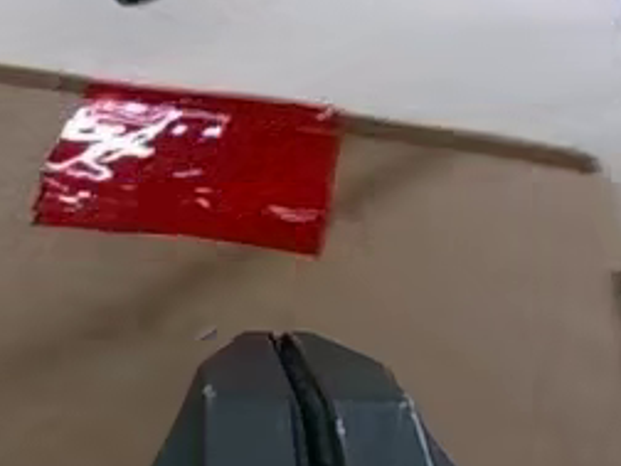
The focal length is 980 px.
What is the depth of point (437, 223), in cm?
15.9
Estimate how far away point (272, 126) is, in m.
0.177
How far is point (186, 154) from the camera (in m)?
0.170
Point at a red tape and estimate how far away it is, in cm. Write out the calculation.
Pixel: (149, 159)
Edge pixels: (53, 151), (330, 181)
Size in the image = sqrt((330 - 53)^2 + (181 - 151)^2) = 279 px
Actual size: about 4.8 cm
Distance from the camera = focal length * actual size / size in the image = 980 * 4.8 / 279 = 16.9 cm
